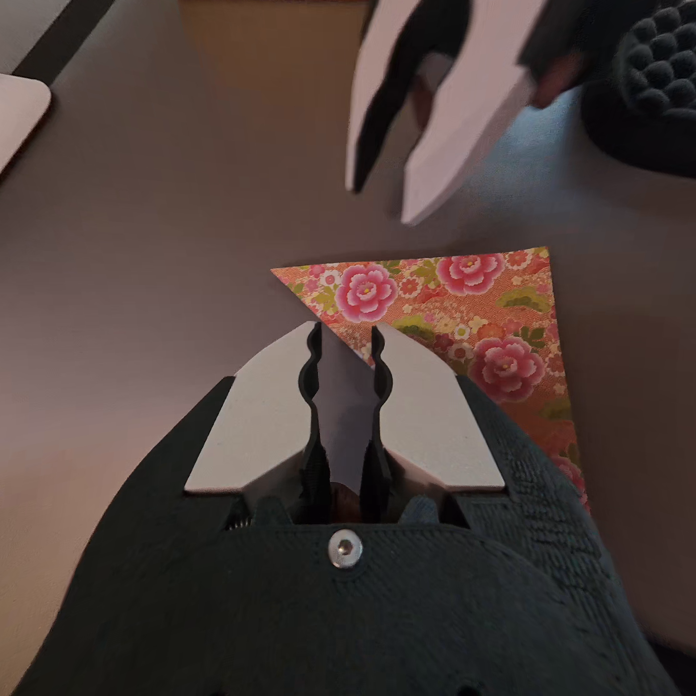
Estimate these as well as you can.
distance the surface at (x=262, y=211) to the surface at (x=603, y=484): 9.4 in.
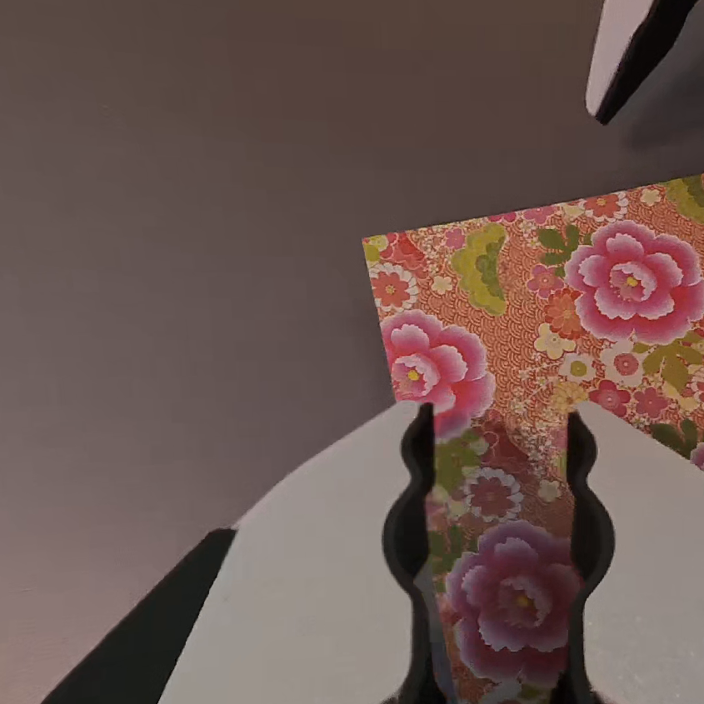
distance the surface at (x=451, y=701) to the surface at (x=683, y=234): 4.9 in.
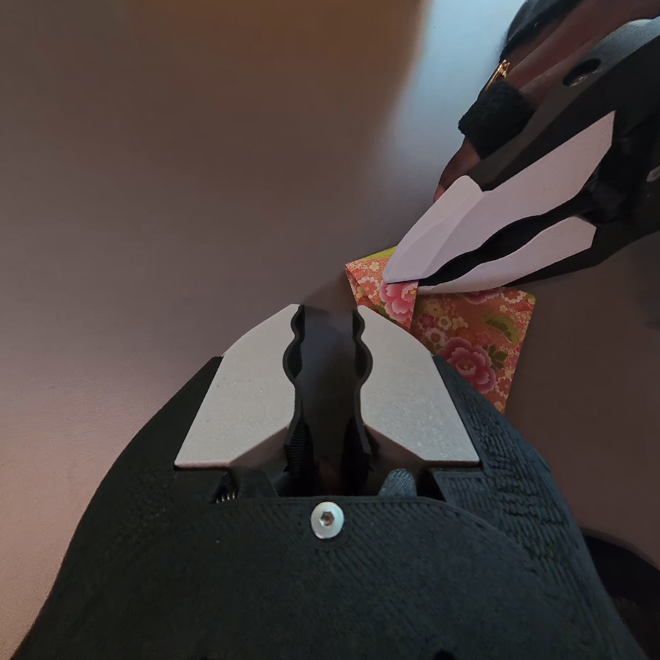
distance the surface at (x=381, y=464) to the surface at (x=523, y=355): 5.3 in.
